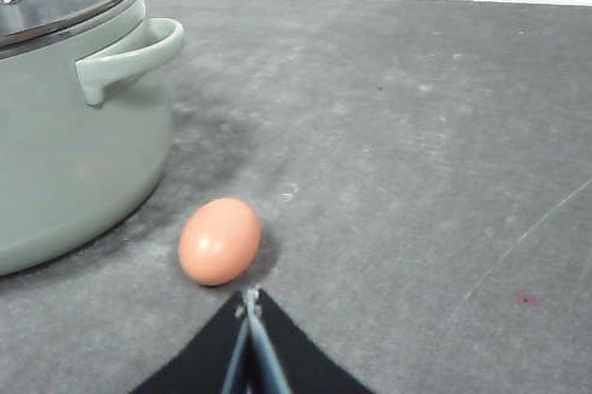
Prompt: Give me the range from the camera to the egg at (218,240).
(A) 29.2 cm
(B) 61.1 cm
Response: A

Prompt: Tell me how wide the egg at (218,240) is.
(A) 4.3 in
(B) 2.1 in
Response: B

